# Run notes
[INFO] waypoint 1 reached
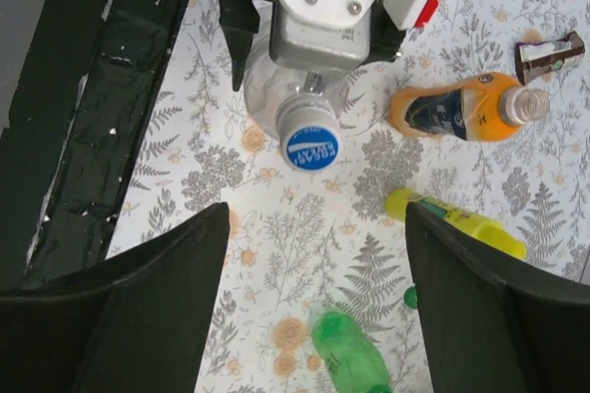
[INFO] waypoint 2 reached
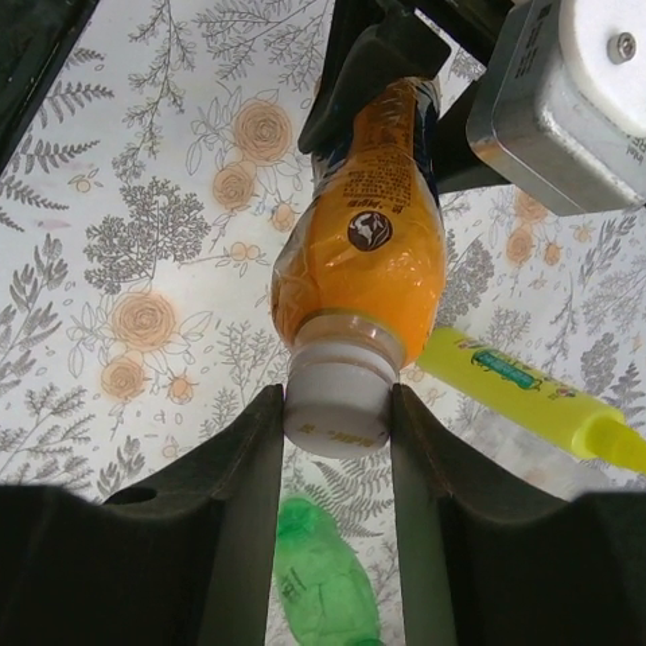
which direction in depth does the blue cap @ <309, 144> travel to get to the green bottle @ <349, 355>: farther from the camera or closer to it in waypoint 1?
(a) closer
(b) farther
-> b
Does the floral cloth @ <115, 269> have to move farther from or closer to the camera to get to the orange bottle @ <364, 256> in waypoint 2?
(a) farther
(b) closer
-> b
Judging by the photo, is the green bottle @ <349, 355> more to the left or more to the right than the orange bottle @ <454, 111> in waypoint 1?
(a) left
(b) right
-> a
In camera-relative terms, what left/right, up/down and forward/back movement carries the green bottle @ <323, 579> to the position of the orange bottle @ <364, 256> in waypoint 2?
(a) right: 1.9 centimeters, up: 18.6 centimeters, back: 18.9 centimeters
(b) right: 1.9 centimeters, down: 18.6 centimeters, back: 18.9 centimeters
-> a
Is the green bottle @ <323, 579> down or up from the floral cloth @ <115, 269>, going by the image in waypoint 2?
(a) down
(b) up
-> a
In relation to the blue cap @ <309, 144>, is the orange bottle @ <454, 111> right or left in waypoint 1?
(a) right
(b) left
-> a
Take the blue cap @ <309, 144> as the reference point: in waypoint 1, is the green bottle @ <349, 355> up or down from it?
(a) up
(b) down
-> b
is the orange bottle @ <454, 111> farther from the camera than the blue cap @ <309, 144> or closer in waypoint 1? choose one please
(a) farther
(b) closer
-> a
